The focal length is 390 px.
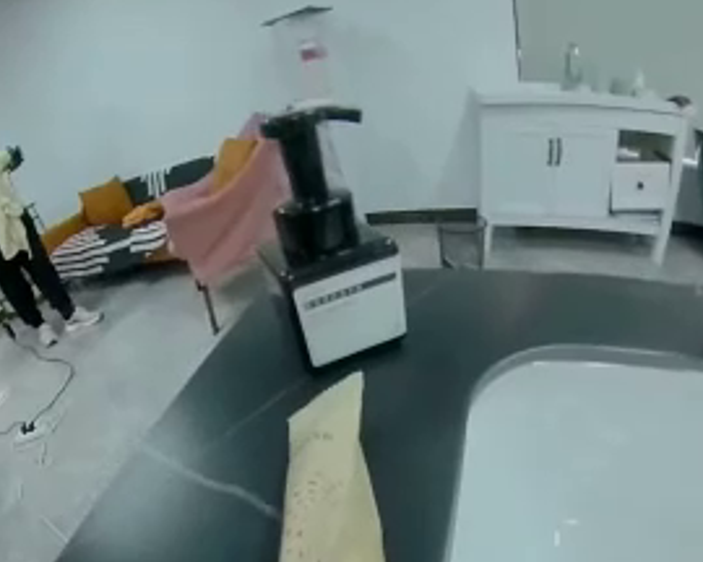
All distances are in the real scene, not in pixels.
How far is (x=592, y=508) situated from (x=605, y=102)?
6.727ft

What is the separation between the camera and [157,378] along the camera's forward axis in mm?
1578

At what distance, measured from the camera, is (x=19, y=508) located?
98.4 centimetres

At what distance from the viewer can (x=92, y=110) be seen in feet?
9.212

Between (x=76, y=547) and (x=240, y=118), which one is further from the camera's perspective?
(x=240, y=118)

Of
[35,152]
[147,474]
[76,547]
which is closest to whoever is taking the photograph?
[76,547]

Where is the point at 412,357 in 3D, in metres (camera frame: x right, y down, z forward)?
(0.039, 0.046, 0.243)

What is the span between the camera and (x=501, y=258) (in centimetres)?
211.2

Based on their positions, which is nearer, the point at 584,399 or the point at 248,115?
the point at 584,399

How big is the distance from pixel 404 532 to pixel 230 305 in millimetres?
2048

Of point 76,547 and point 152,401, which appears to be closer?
point 76,547

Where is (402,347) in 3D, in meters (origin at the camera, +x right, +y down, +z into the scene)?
(0.033, 0.042, 0.253)

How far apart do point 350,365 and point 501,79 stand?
2435mm

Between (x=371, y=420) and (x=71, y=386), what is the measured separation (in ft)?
6.787

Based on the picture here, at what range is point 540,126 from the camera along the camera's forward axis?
181.8 cm

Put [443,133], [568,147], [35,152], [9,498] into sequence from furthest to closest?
[35,152], [443,133], [568,147], [9,498]

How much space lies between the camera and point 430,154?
2.479 meters

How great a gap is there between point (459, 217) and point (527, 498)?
8.482ft

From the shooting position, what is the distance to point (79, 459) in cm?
118.5

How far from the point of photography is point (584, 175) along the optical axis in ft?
6.080

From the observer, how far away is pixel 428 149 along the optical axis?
2469mm

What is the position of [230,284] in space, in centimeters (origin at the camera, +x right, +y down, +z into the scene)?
(-71.3, 0.3, 230.6)

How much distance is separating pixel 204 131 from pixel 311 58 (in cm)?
103.0
